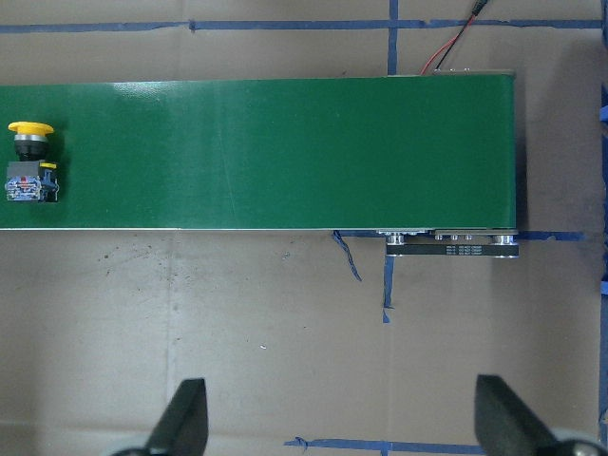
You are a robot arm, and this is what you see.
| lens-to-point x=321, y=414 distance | 50 cm |
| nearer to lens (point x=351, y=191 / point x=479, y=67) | Point x=351, y=191 |
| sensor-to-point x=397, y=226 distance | 43 cm |
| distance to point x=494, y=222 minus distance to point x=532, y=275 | -7 cm |
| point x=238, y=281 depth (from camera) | 51 cm |
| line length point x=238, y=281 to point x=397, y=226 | 20 cm |
